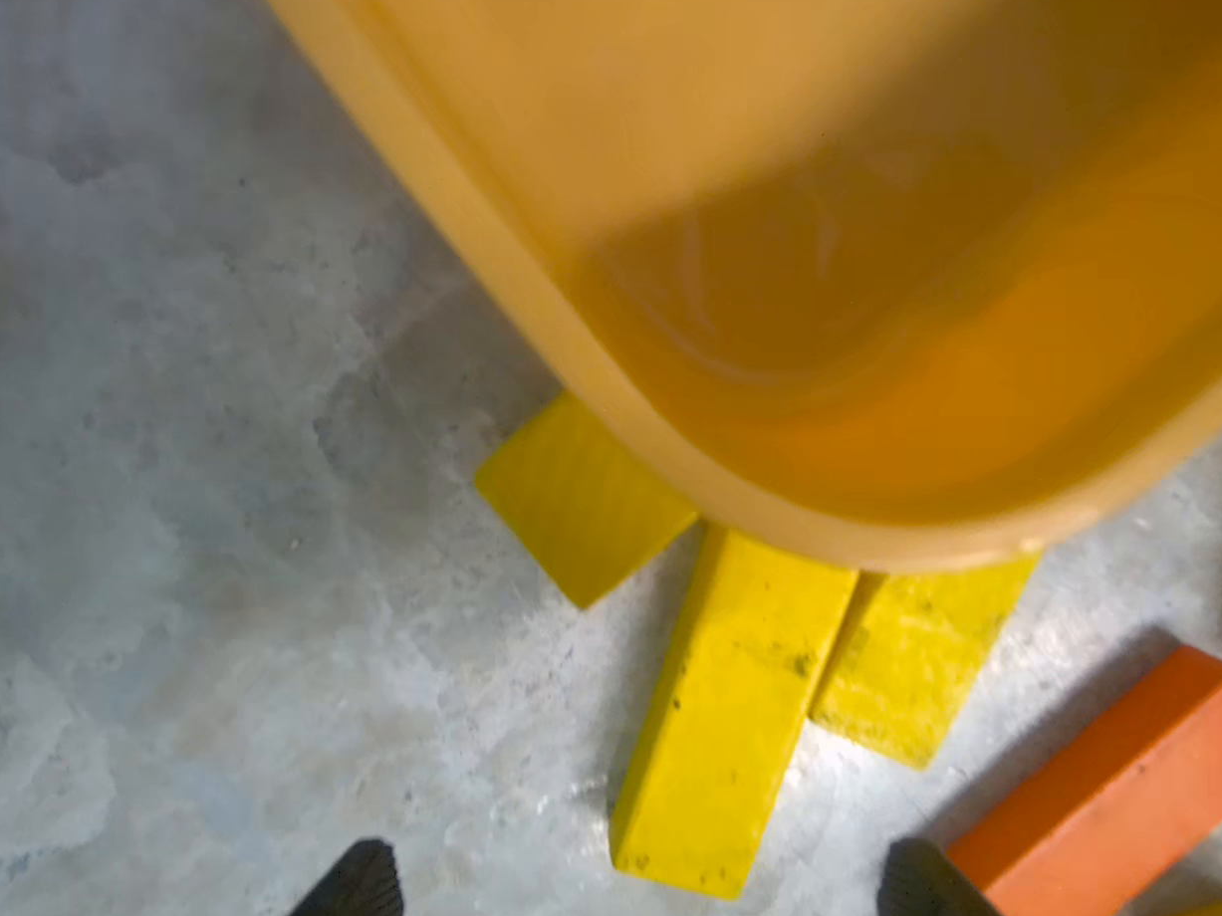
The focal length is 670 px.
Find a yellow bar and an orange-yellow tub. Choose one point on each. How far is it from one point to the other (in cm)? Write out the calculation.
Yellow bar: at (761, 618), depth ≈ 13.3 cm
Orange-yellow tub: at (920, 179), depth ≈ 13.3 cm
Offset across the image ≈ 8.8 cm
Depth offset = 13.3 − 13.3 = 0.0 cm
Straight-line distance = √(offset across the image² + depth offset²) = √(8.8² + 0.0²) = 8.8 cm
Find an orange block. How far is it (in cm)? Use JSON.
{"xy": [1172, 760], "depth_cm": 14.7}
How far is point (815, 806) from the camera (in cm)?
15.7
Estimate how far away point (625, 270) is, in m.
0.13
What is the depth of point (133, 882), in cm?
14.3
